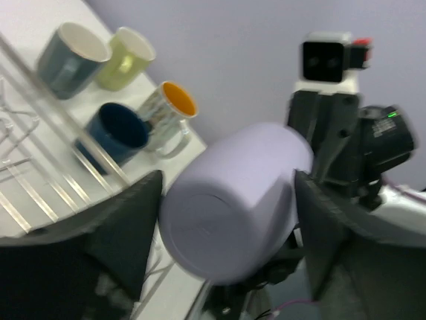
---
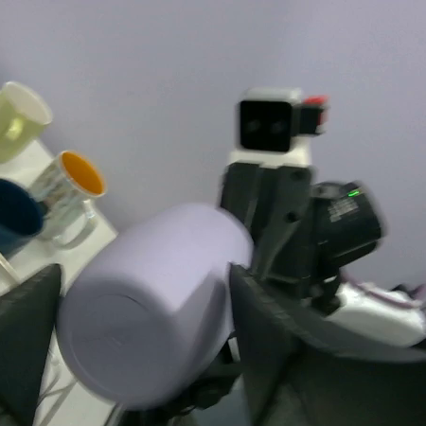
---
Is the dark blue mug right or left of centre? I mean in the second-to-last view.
left
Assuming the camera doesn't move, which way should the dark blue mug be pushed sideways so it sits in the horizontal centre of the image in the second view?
right
